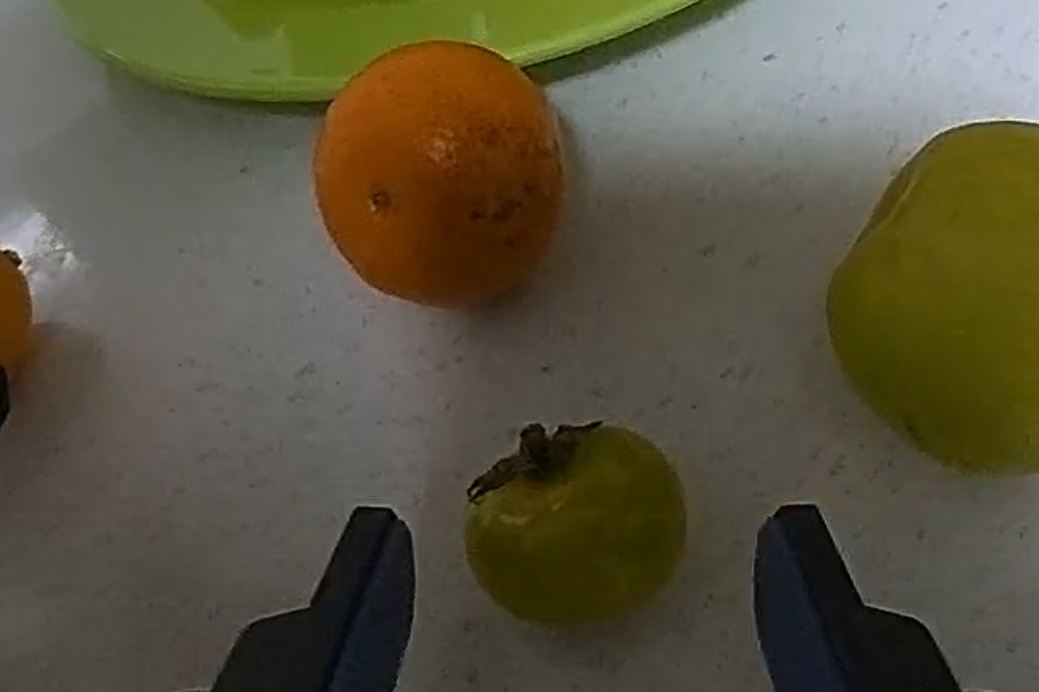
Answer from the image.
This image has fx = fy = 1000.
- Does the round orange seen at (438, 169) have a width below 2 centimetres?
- No
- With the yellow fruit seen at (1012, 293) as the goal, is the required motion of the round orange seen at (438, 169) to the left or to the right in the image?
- Right
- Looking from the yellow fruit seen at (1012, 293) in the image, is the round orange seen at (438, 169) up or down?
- Up
